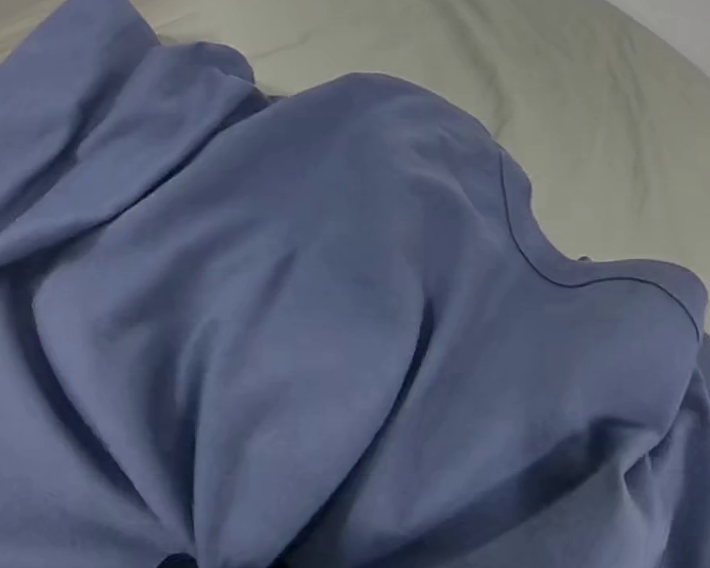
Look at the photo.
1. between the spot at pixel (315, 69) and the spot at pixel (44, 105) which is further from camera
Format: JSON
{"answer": "spot at pixel (315, 69)"}
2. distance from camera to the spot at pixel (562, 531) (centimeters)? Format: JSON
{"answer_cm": 11.9}
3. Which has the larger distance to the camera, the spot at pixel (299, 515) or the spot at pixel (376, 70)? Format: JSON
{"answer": "spot at pixel (376, 70)"}
